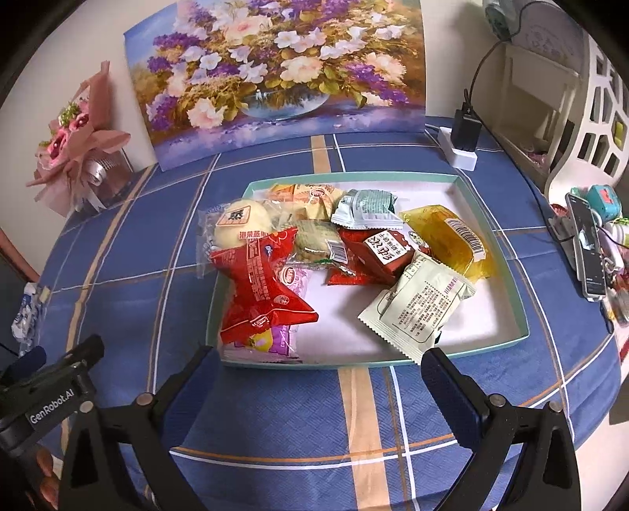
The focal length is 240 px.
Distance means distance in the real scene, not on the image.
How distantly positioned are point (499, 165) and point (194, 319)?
1.898ft

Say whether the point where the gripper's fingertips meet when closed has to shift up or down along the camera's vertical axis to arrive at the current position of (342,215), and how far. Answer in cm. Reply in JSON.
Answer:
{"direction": "up", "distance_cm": 9.8}

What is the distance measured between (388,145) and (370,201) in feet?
0.79

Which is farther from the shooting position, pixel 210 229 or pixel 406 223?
pixel 406 223

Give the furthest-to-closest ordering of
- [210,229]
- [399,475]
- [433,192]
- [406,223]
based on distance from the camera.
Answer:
1. [433,192]
2. [406,223]
3. [210,229]
4. [399,475]

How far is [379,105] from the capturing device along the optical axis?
1.235ft

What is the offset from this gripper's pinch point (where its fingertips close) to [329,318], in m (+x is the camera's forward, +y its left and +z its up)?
(0.092, -0.009, -0.003)

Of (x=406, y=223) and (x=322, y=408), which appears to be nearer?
(x=322, y=408)

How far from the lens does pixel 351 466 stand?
148 mm

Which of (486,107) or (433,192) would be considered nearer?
(433,192)

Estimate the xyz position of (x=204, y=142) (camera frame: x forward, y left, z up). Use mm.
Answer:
(412, 240, 284)

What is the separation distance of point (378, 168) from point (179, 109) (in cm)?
41.8

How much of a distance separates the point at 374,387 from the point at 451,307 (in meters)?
0.09

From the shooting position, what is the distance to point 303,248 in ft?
0.68

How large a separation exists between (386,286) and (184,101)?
0.51 m

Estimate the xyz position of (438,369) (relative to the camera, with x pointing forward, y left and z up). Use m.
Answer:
(0.086, -0.050, -0.039)

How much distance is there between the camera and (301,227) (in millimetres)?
224

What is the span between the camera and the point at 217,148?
42.8 centimetres

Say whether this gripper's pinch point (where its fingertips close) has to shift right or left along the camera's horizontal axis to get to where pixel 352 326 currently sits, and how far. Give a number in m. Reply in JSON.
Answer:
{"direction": "right", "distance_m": 0.030}

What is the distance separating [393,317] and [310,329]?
79 mm

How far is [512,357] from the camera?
17.5 centimetres

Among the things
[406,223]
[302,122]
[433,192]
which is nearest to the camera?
[406,223]

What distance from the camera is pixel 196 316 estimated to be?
9.33 inches

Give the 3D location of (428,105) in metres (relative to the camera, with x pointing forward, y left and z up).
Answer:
(0.446, -0.279, 0.429)

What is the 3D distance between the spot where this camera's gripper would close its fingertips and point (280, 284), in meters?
0.04

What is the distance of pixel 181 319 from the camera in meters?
0.24

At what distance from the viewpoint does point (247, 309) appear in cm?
15.3
